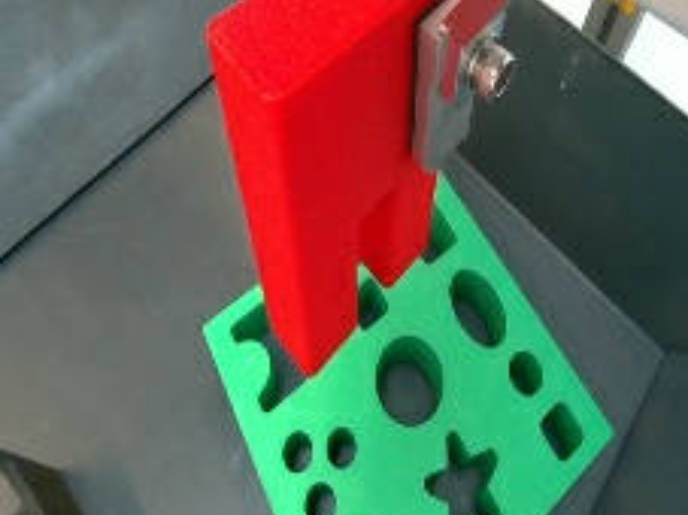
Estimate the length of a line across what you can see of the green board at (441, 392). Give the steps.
True size ≈ 23.0 cm
Opposite edges: (268, 493), (546, 332)
Size in pixels = √((546 − 268)² + (493 − 332)²) = 321 px
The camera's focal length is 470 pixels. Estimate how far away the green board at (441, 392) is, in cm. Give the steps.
Depth = focal length × true size ÷ size in pixels = 470 × 23.0 ÷ 321 = 33.7 cm
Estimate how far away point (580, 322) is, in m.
0.44
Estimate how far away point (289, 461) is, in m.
0.36
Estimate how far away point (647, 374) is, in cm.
42.0
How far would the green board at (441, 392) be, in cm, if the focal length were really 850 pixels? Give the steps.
Depth = focal length × true size ÷ size in pixels = 850 × 23.0 ÷ 321 = 60.9 cm
